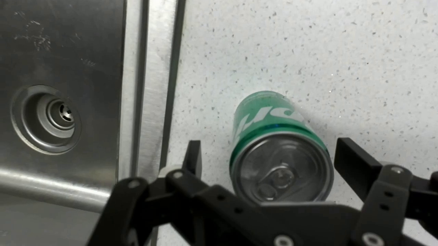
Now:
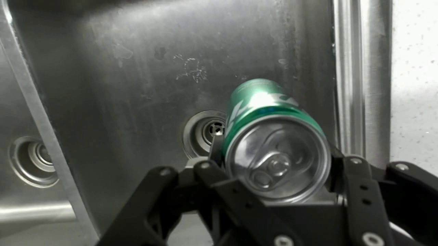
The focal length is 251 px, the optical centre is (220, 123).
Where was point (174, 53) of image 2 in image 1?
[17, 9]
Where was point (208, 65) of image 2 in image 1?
[53, 36]
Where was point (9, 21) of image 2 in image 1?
out of view
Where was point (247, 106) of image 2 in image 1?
moved
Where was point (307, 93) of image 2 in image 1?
hidden
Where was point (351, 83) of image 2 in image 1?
[132, 103]
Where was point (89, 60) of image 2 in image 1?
out of view
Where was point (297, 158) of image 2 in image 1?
moved
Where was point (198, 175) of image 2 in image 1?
on the gripper
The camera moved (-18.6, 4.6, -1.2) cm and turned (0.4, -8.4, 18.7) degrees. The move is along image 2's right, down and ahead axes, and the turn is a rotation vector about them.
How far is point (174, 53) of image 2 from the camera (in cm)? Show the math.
In image 1: (17, 9)
Lens distortion: small
Corrected for the turn = (17, 9) rotated by (-0.4, 8.4, -18.7) degrees = (50, 81)
Disparity in x = 50 − 174 = -124 px
Pixels from centre = 50 − 220 = -170 px
Depth = (focal length × move right − pixels from centre × move ahead) ÷ disparity = (251 × (-18.6) − (-170) × (-1.2)) ÷ (-124) = (-4668.6 − 204) ÷ (-124) = -4872.6 ÷ (-124) = 39.3 cm
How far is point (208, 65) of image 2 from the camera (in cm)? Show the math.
In image 1: (53, 36)
Lens distortion: small
Corrected for the turn = (53, 36) rotated by (-0.4, 8.4, -18.7) degrees = (85, 93)
Disparity in x = 85 − 208 = -123 px
Pixels from centre = 85 − 220 = -135 px
Depth = (focal length × move right − pixels from centre × move ahead) ÷ disparity = (251 × (-18.6) − (-135) × (-1.2)) ÷ (-123) = (-4668.6 − 162) ÷ (-123) = -4830.6 ÷ (-123) = 39.3 cm
